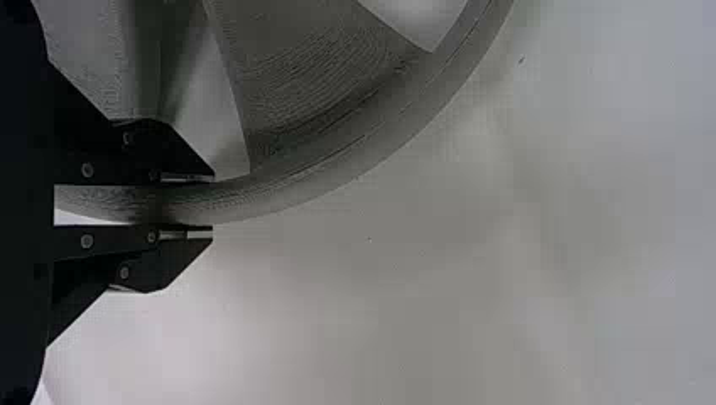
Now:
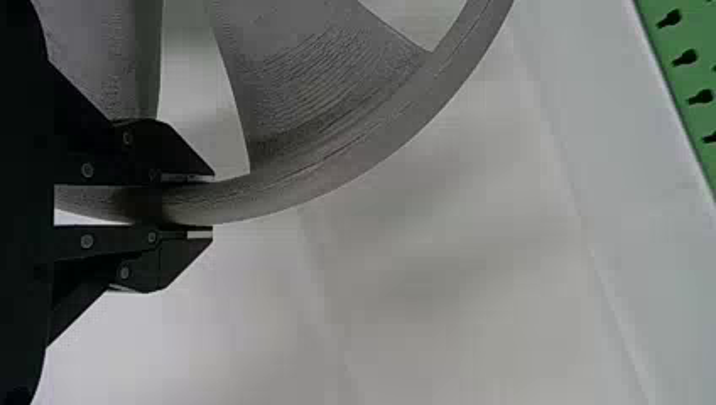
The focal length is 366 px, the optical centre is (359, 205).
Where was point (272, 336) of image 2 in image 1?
[482, 381]
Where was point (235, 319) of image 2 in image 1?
[422, 353]
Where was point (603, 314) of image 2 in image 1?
out of view
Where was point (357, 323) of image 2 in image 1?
[628, 364]
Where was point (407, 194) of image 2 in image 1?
out of view
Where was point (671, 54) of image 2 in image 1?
out of view
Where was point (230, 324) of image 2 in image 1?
[414, 360]
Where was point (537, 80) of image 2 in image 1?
out of view
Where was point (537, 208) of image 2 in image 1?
out of view
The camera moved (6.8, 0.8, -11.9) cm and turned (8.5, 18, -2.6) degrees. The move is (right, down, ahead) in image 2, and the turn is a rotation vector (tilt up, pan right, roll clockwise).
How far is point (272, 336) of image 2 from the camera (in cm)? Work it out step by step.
In image 1: (482, 381)
Lens distortion: small
With the camera's turn undone = (482, 381) rotated by (-8.5, -18, 2.6) degrees = (358, 445)
Shift in y = 445 − 336 = 109 px
Pixels from centre = 445 − 205 = 240 px
Depth = (focal length × move down − pixels from centre × move ahead) / shift = (366 × 0.8 − 240 × (-11.9)) / 109 = (292.8 − (-2856)) / 109 = 3148.8 / 109 = 28.9 cm
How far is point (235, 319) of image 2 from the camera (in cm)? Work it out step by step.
In image 1: (422, 353)
Lens distortion: small
With the camera's turn undone = (422, 353) rotated by (-8.5, -18, 2.6) degrees = (298, 421)
Shift in y = 421 − 319 = 102 px
Pixels from centre = 421 − 205 = 216 px
Depth = (focal length × move down − pixels from centre × move ahead) / shift = (366 × 0.8 − 216 × (-11.9)) / 102 = (292.8 − (-2570.4)) / 102 = 2863.2 / 102 = 28.1 cm
